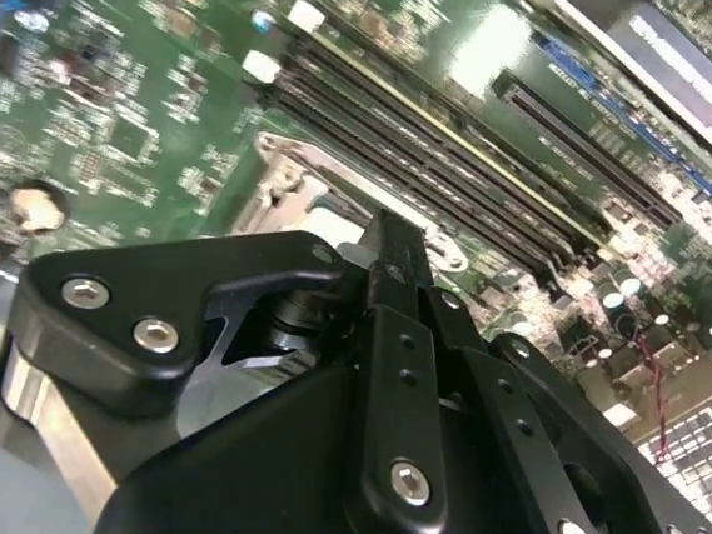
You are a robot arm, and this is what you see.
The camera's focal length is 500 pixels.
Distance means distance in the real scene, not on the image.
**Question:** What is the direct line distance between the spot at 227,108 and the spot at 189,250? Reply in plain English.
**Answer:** About 4.4 in.

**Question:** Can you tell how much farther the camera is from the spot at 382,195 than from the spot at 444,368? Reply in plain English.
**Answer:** The spot at 382,195 sits 3.8 in further back.

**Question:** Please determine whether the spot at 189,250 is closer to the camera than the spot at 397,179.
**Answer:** yes

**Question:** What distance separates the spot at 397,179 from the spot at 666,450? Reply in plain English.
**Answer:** It's about 6.7 in.

